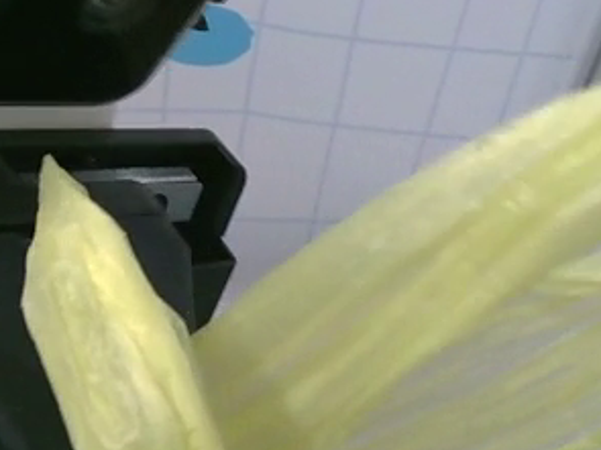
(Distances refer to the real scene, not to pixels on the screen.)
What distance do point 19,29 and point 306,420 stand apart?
6.1 centimetres

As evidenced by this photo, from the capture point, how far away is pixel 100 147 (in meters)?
0.14

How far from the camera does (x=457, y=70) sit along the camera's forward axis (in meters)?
0.75

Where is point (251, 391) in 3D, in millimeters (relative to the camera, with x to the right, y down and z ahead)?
(-6, 21, 101)

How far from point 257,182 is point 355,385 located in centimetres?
65.7

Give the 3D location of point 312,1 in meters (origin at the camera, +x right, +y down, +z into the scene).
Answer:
(0.008, -0.181, 0.681)

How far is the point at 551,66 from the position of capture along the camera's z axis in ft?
2.56

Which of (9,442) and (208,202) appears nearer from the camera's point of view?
(9,442)

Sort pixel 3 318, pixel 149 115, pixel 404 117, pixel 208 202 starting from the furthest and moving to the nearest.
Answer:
pixel 404 117 → pixel 149 115 → pixel 208 202 → pixel 3 318

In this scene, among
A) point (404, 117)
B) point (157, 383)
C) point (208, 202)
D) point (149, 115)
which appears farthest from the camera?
point (404, 117)

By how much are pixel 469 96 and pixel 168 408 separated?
724 millimetres

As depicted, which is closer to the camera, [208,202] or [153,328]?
[153,328]

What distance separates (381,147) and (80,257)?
694 millimetres

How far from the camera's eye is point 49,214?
96 mm

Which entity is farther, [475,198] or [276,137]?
[276,137]

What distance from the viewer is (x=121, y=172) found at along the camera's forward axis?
0.15 m

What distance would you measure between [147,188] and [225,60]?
21.60 inches

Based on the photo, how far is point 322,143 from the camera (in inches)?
29.56

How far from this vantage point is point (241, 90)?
0.70 meters

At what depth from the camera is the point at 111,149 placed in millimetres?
143

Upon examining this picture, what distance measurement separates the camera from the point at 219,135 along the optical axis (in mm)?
713

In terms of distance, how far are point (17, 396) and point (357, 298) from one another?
0.04m

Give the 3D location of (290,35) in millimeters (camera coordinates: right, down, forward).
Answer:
(-11, -156, 690)
